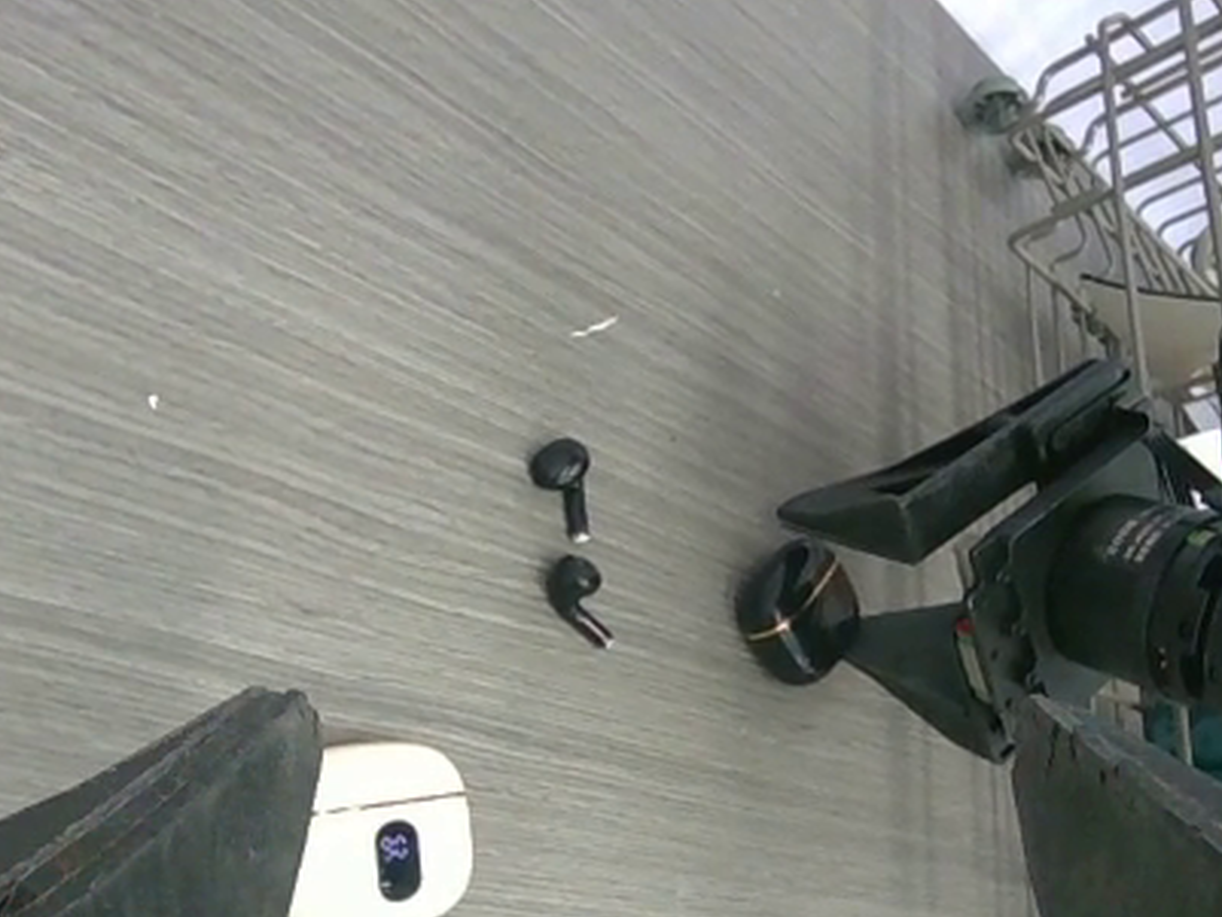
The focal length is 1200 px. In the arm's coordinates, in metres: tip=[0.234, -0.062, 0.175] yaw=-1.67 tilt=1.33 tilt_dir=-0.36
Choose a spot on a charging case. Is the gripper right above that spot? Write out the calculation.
Charging case: at (388, 854)
Where the gripper would land: (120, 833)
Gap right in the picture ≈ 0.052 m
Gap up in the picture ≈ -0.002 m
Picture right, in the arm's axes = (cos(yaw), sin(yaw)) = (cos(-1.67), sin(-1.67)) = (-0.099, -0.995)
Picture up, in the arm's axes = (-sin(yaw), cos(yaw)) = (0.995, -0.099)
Move = gap right × picture right + gap up × picture up = 0.052 × (-0.099, -0.995) + (-0.002) × (0.995, -0.099) = (-0.007, -0.052) m
Target = tip + move = (0.234, -0.062) + (-0.007, -0.052) = (0.227, -0.114) m
Distance to move = √((-0.007)² + (-0.052)²) = 0.052 m
Lined up (within 0.02 m)? 0.052 ≥ 0.02, so no
